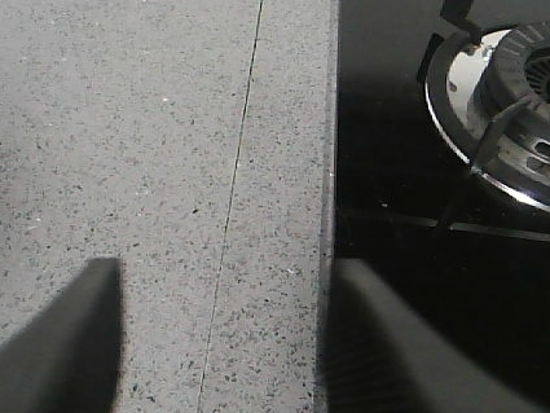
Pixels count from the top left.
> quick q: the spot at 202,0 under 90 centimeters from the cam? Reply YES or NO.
YES
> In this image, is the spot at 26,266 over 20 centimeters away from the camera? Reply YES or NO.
YES
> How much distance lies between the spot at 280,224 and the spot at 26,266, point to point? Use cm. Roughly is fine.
14 centimeters
